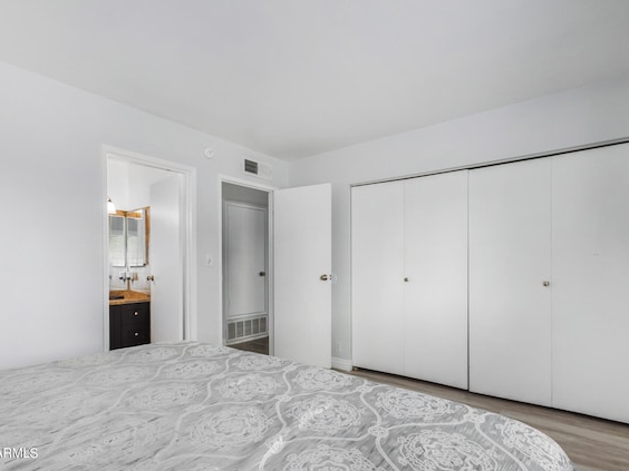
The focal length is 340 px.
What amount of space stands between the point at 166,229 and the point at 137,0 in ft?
7.62

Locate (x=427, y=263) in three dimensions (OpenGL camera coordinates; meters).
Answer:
(1.12, -0.27, -3.35)

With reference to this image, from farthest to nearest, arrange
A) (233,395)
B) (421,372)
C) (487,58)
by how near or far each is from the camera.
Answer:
1. (421,372)
2. (487,58)
3. (233,395)

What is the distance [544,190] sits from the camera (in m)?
2.75

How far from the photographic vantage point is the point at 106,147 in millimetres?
2662

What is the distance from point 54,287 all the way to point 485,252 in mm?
3391

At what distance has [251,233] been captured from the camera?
17.7 ft

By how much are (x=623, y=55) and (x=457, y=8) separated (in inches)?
50.8

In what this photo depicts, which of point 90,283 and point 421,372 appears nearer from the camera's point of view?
point 90,283

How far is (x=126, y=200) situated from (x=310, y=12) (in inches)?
155

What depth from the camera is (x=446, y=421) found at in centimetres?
115

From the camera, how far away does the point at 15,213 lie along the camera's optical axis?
2211 mm

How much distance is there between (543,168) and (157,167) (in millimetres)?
3298

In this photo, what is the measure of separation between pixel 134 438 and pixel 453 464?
37.2 inches

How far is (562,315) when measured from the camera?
2653 millimetres

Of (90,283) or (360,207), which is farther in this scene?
(360,207)

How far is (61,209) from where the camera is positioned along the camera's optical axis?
95.0 inches

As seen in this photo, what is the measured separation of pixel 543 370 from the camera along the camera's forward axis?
2716 millimetres

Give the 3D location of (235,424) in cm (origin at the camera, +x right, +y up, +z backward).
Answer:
(-26, -64, -114)

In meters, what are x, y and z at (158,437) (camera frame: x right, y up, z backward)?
(-0.49, -0.63, -1.07)

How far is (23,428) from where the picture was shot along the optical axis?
1.12 meters

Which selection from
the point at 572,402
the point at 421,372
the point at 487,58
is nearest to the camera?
the point at 487,58
